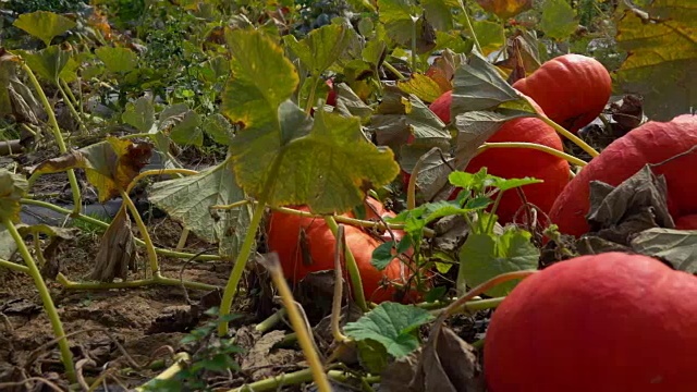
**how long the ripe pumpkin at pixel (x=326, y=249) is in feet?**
0.8 ft

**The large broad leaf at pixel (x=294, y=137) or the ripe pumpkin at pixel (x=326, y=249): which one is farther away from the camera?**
The ripe pumpkin

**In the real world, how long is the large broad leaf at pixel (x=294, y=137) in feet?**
0.9 ft

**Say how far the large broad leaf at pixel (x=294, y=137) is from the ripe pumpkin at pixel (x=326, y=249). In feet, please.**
1.7 ft

